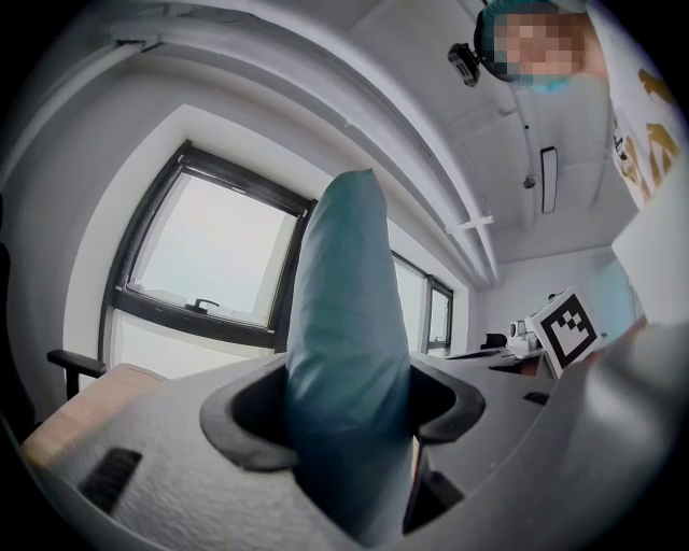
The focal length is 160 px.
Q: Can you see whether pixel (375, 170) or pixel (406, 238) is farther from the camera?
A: pixel (406, 238)
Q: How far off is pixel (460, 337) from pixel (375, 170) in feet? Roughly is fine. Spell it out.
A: nine feet
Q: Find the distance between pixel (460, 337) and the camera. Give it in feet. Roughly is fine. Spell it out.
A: seven feet
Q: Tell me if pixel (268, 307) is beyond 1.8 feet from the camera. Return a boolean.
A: true
